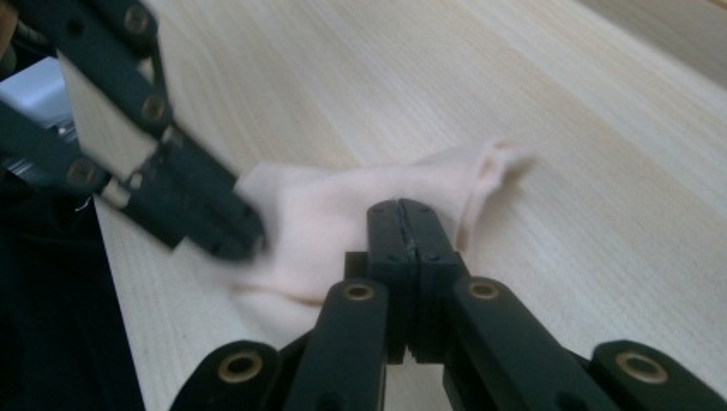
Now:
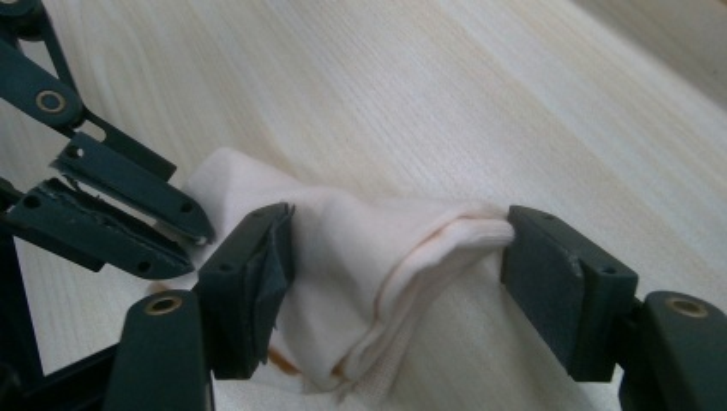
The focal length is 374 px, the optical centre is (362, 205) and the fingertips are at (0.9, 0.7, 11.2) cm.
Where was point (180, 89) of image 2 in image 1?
[250, 95]
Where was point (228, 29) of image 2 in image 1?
[293, 45]
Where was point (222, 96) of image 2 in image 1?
[288, 100]
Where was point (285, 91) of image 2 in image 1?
[346, 95]
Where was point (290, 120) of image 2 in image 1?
[352, 119]
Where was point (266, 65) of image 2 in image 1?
[328, 74]
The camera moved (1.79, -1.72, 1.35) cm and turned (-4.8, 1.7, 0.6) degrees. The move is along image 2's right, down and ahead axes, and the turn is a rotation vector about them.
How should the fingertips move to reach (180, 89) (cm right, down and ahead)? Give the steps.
Match in image 1: (250, 95)
Lens distortion: small
Corrected for the turn = (250, 95) rotated by (4.8, -1.7, -0.6) degrees = (233, 60)
Disparity in x = 233 − 180 = 53 px
Pixels from centre = 233 − 362 = -129 px
Depth = (focal length × move right − pixels from centre × move ahead) ÷ disparity = (374 × 1.79 − (-129) × 1.35) ÷ 53 = (669.46 − (-174.15)) ÷ 53 = 843.61 ÷ 53 = 15.9 cm
Right of the camera = (x − centre x) × depth ÷ focal length = (180 − 362) × 15.9 ÷ 374 = -7.7 cm
Down from the camera = (y − centre y) × depth ÷ focal length = (89 − 205) × 15.9 ÷ 374 = -4.9 cm
From the fingertips = (right, down, depth) − fingertips = (-7.7, -4.9, 15.9) − (0.9, 0.7, 11.2) = (-8.6, -5.6, 4.7) cm
Between the fingers? no
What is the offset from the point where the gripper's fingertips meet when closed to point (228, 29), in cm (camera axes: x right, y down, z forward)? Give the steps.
Match in image 1: (293, 45)
Lens distortion: small
Corrected for the turn = (293, 45) rotated by (4.8, -1.7, -0.6) degrees = (276, 6)
Disparity in x = 276 − 228 = 48 px
Pixels from centre = 276 − 362 = -86 px
Depth = (focal length × move right − pixels from centre × move ahead) ÷ disparity = (374 × 1.79 − (-86) × 1.35) ÷ 48 = (669.46 − (-116.1)) ÷ 48 = 785.56 ÷ 48 = 16.4 cm
Right of the camera = (x − centre x) × depth ÷ focal length = (228 − 362) × 16.4 ÷ 374 = -5.9 cm
Down from the camera = (y − centre y) × depth ÷ focal length = (29 − 205) × 16.4 ÷ 374 = -7.7 cm
From the fingertips = (right, down, depth) − fingertips = (-5.9, -7.7, 16.4) − (0.9, 0.7, 11.2) = (-6.8, -8.4, 5.2) cm
Between the fingers? no
